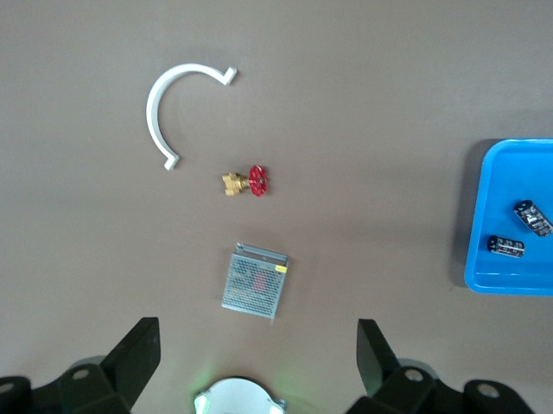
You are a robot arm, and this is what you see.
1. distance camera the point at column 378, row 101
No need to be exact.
0.53 metres.
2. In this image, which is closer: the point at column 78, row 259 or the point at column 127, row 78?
The point at column 127, row 78.
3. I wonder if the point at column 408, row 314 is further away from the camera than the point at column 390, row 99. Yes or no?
Yes.
